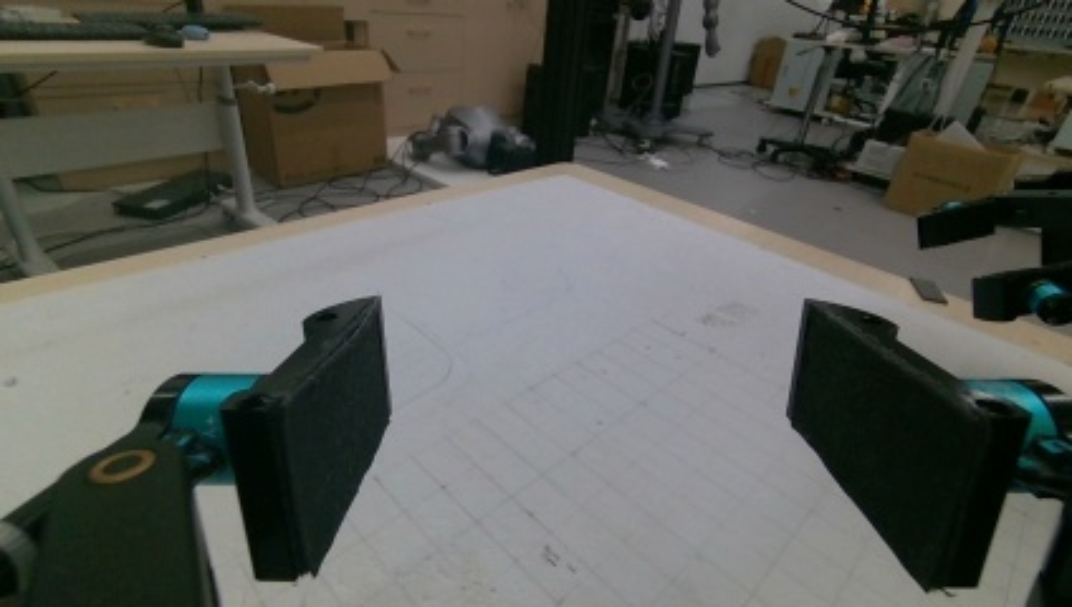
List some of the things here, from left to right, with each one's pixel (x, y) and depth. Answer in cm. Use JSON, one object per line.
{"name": "white desk", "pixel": [31, 145], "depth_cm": 143.6}
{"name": "black keyboard", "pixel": [77, 34], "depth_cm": 123.3}
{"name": "brown cardboard box", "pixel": [324, 117], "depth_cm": 228.0}
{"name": "beige drawer cabinet", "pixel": [446, 54], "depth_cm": 291.0}
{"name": "white desk", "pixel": [590, 373], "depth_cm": 32.6}
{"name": "brown cardboard box", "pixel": [767, 56], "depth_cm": 540.4}
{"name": "brown cardboard box", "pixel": [931, 173], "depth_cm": 259.9}

